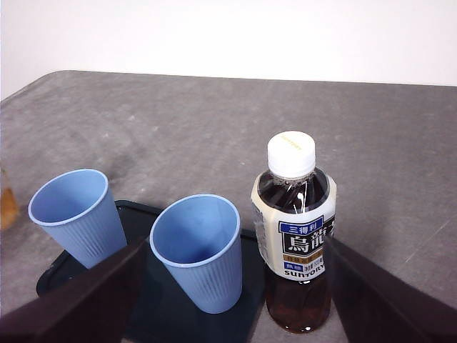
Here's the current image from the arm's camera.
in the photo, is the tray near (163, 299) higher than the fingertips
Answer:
No.
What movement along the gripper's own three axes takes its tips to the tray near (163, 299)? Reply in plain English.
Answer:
To get to the tray: 7.9 cm left, 19.0 cm down and 17.7 cm forward.
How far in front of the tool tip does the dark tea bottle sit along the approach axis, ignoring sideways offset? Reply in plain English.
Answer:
That'd be 8.3 cm.
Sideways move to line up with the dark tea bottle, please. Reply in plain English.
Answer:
It's 4.0 cm right.
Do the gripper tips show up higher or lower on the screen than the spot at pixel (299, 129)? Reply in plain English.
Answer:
The gripper tips are lower in the image.
